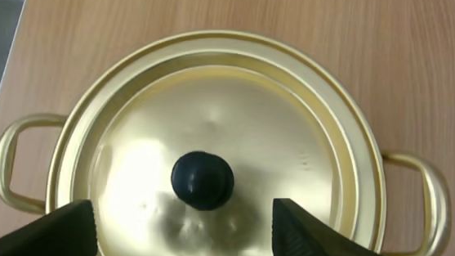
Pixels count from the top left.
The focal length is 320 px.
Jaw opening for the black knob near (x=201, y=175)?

2.8cm

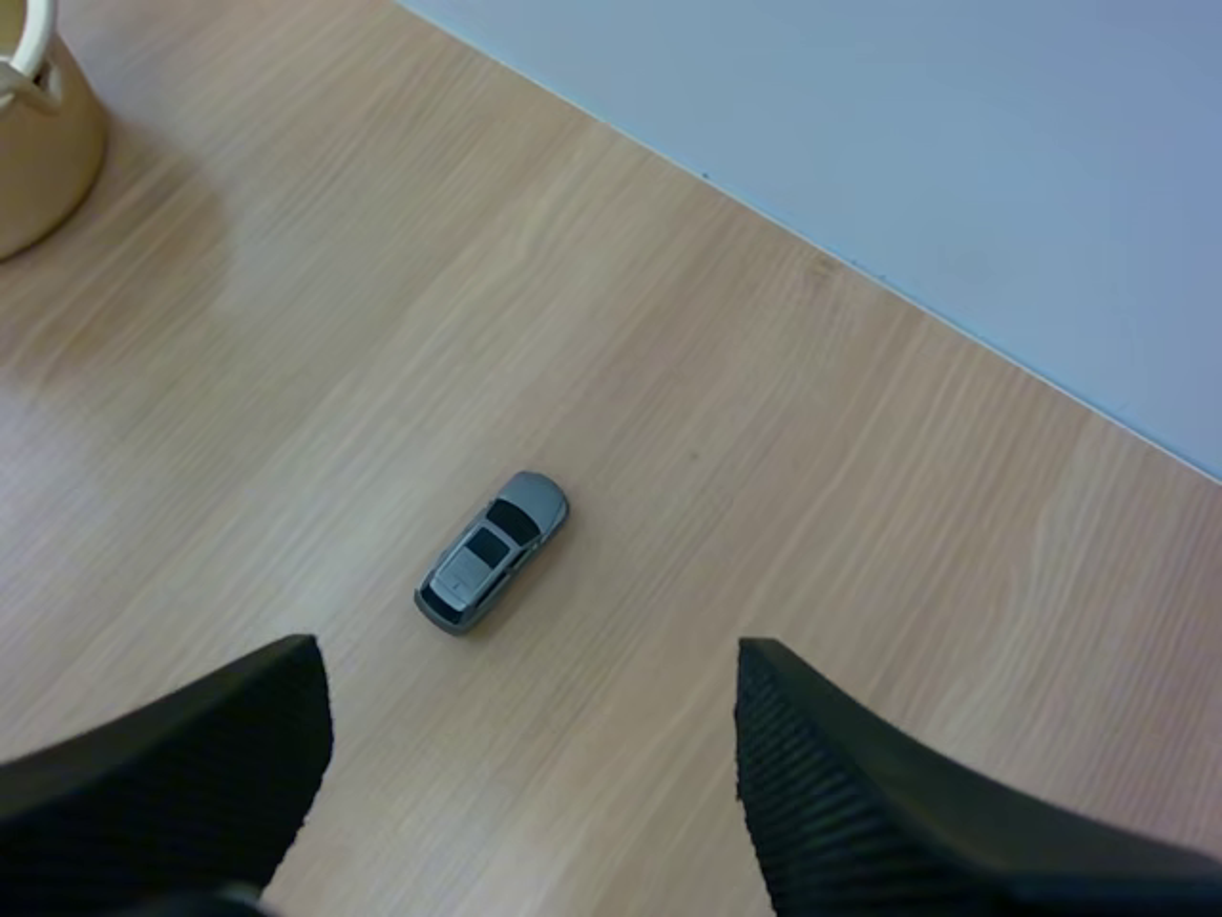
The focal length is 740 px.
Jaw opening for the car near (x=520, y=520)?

2.5cm

